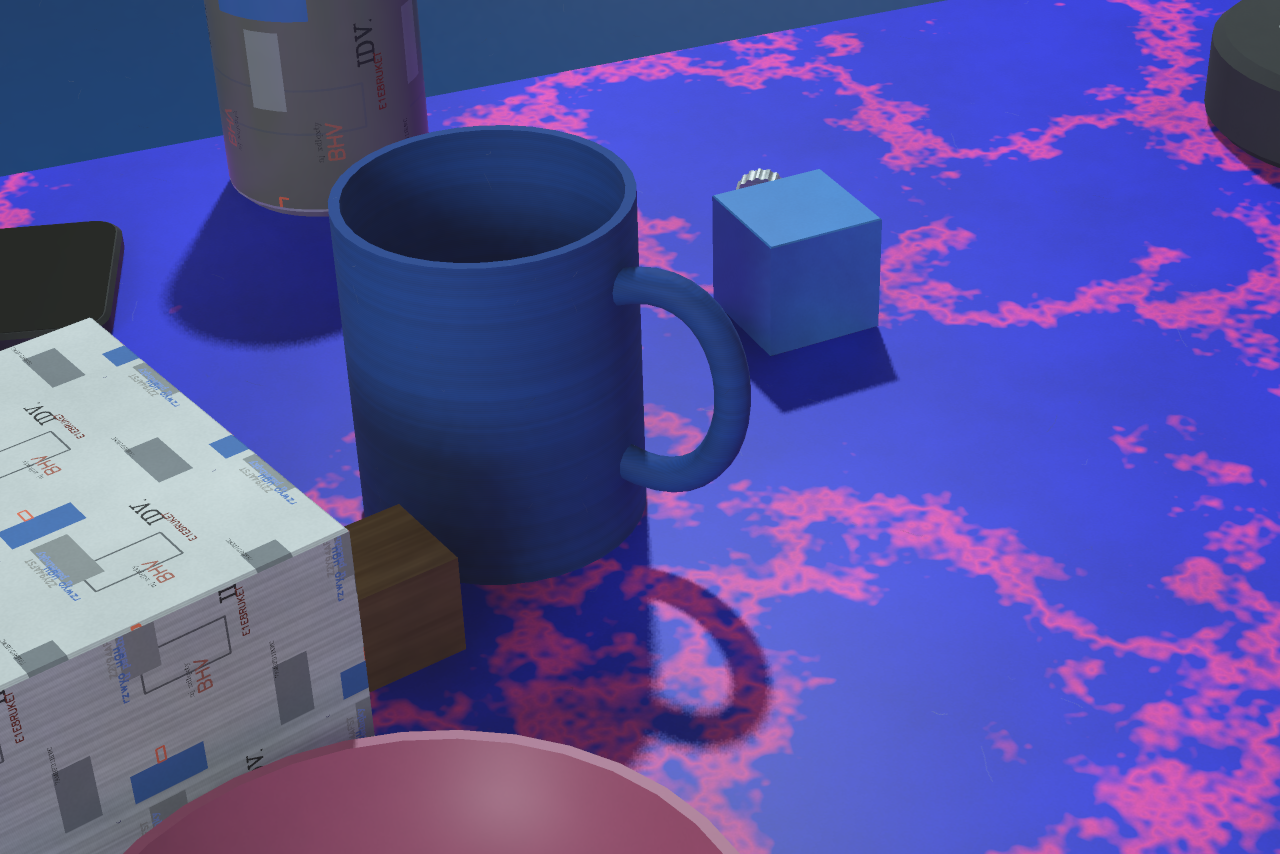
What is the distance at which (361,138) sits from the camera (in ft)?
2.561

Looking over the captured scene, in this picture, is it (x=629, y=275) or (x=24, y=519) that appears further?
(x=629, y=275)

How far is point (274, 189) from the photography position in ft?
2.593

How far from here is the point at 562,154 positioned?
24.51 inches

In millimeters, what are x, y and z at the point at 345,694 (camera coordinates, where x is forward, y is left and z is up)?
(521, 69, -63)

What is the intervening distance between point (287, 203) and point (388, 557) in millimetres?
251

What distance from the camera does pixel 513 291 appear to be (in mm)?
564

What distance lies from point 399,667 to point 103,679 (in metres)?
0.119

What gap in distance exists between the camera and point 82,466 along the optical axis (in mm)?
523

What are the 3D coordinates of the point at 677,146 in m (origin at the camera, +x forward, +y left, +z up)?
(0.836, -0.014, 0.105)

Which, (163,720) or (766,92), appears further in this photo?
(766,92)

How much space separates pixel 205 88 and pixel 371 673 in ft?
7.527

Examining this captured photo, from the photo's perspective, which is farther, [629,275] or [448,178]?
[448,178]

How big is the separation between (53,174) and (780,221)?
29.5 cm

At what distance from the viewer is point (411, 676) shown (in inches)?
22.93

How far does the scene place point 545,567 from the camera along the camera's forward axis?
0.614 m

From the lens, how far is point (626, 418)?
61.0 cm
